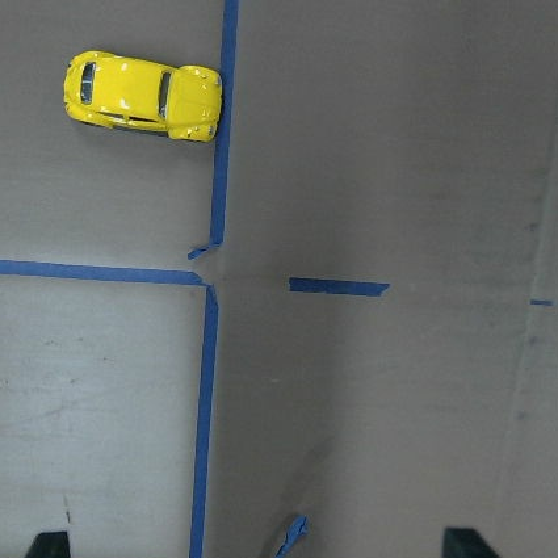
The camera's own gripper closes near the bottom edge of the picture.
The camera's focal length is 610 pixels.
[request] What vertical offset, in the gripper frame, lies between the yellow beetle car at column 110, row 91 and the gripper's approach axis? No need to be exact.
[reply] up: 179 mm
[request] If the gripper were to line up with the yellow beetle car at column 110, row 91, would it shift left or right?
[reply] left
[request] Ignoring left-right and up-down, how far ahead of the fingers along the gripper's axis is the yellow beetle car at column 110, row 91? No need to be exact.
[reply] 255 mm
